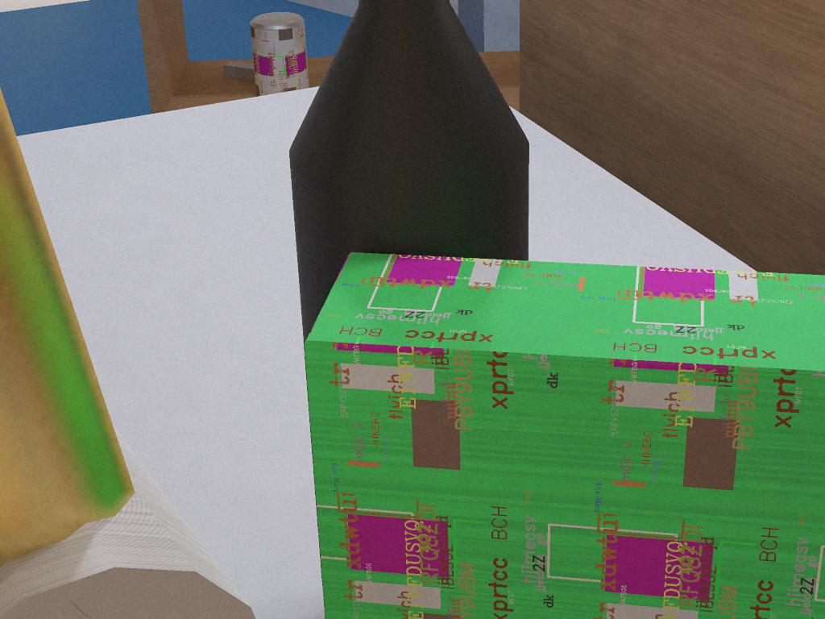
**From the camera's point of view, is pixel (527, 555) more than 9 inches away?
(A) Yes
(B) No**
A

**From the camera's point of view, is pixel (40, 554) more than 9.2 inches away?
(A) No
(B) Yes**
B

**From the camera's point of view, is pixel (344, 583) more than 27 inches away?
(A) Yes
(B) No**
B

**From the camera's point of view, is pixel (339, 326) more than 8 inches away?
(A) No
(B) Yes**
B

